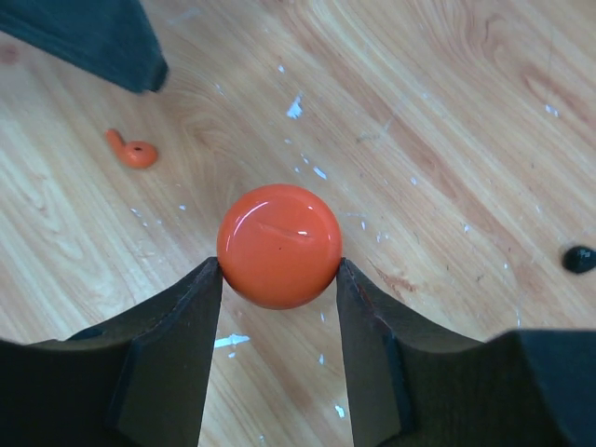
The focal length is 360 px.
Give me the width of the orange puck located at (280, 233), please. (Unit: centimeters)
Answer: Roughly 4.7 centimeters.
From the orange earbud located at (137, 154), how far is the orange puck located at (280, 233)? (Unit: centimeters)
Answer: Roughly 10.6 centimeters.
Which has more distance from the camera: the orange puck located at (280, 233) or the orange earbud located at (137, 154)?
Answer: The orange earbud is further away.
